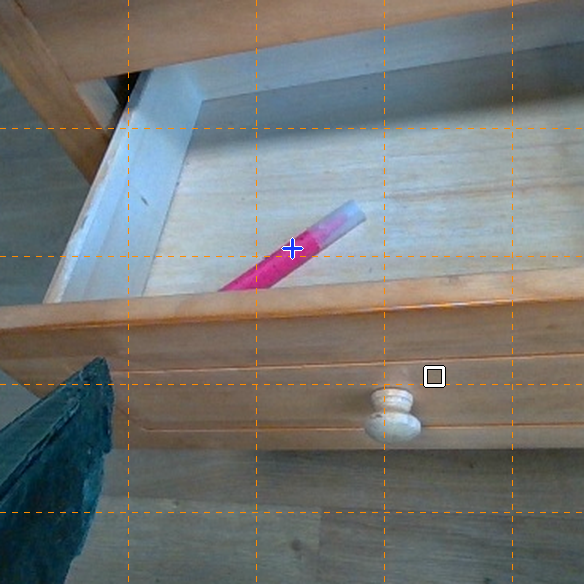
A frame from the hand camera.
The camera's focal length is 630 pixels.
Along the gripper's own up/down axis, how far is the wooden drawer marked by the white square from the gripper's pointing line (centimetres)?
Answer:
Jog 11.8 cm down.
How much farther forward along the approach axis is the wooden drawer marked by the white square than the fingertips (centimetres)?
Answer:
The wooden drawer marked by the white square is 12.7 cm ahead.
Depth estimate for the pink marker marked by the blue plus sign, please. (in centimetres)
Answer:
Maybe 39.4 cm.
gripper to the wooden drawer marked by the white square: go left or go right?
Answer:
That's right.
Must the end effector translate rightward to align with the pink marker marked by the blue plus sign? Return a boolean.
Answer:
false
